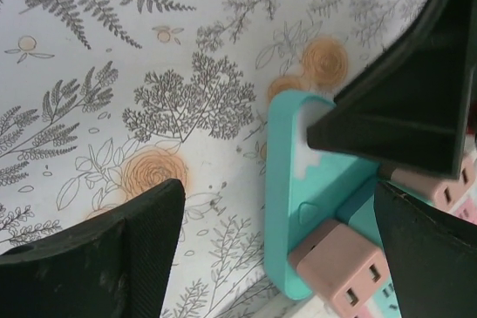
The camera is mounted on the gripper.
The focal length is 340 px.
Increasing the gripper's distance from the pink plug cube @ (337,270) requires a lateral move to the left.
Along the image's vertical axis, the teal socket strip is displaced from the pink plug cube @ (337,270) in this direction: up.
